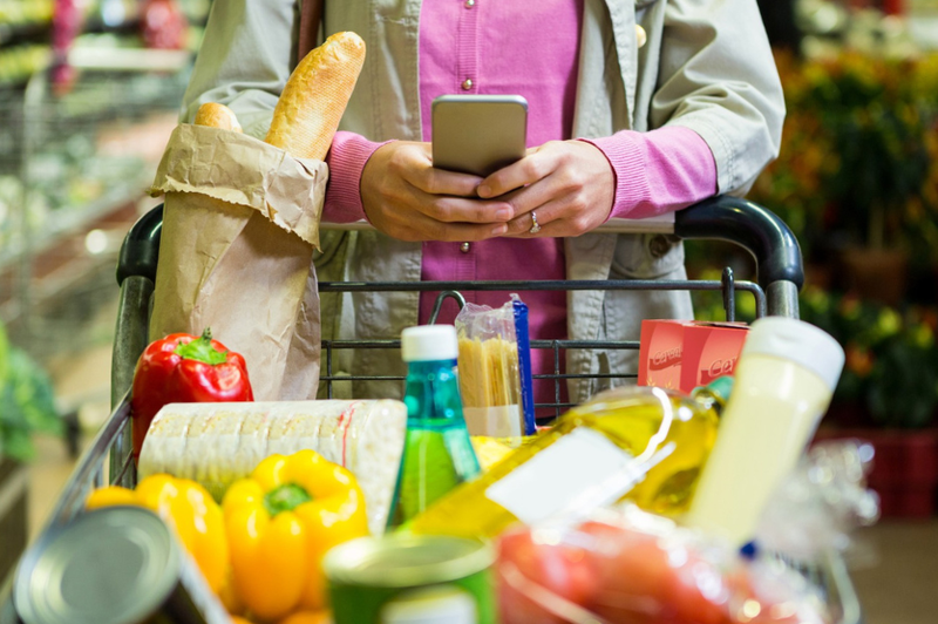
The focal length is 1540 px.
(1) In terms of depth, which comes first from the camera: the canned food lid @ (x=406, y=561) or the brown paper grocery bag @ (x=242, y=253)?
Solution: the canned food lid
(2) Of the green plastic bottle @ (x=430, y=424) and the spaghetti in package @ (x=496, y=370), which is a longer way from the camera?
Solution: the spaghetti in package
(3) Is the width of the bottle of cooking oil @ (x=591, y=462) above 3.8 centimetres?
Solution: yes
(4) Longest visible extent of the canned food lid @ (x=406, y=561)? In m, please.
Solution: 0.108 metres
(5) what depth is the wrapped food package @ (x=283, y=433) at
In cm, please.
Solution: 127.9 centimetres
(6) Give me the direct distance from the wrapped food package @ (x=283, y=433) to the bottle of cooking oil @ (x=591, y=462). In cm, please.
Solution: 27.1 centimetres
